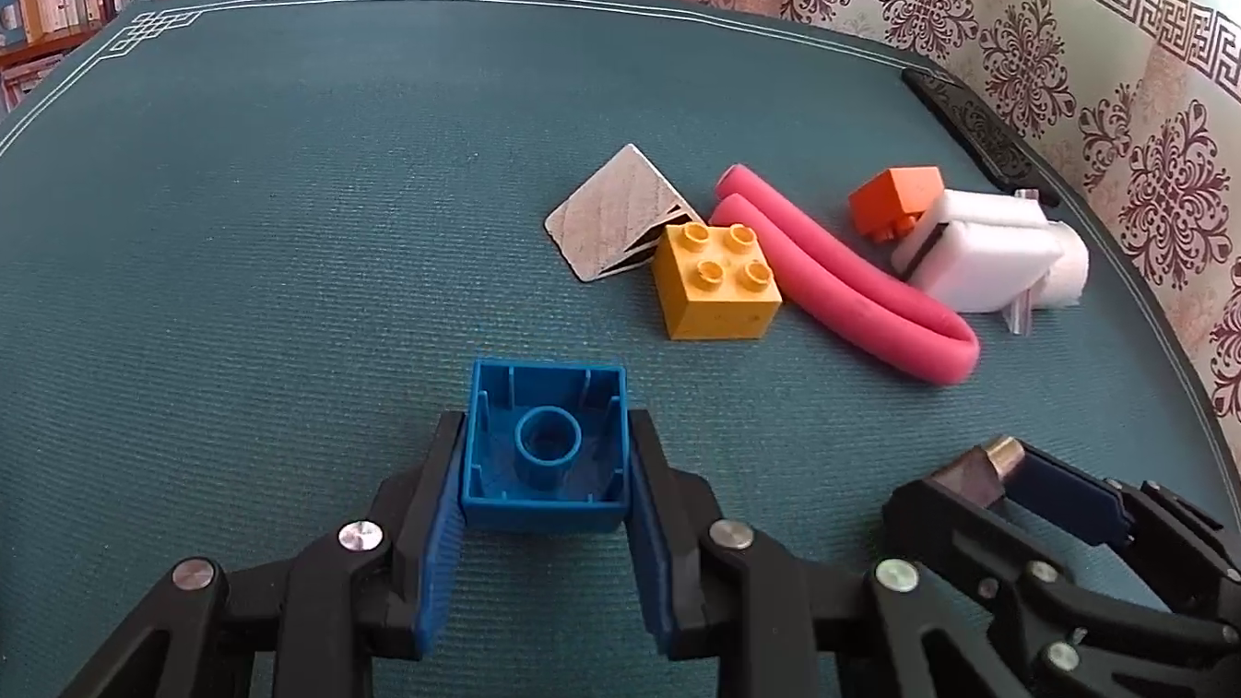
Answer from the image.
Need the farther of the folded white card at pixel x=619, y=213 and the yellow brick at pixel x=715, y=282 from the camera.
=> folded white card
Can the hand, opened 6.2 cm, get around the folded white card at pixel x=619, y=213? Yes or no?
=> Yes.
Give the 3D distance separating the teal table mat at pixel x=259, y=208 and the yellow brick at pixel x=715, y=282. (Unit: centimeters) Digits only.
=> 16.1
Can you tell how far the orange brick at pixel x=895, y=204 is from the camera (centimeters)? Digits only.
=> 18.9
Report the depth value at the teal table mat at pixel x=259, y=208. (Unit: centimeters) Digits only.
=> 19.1
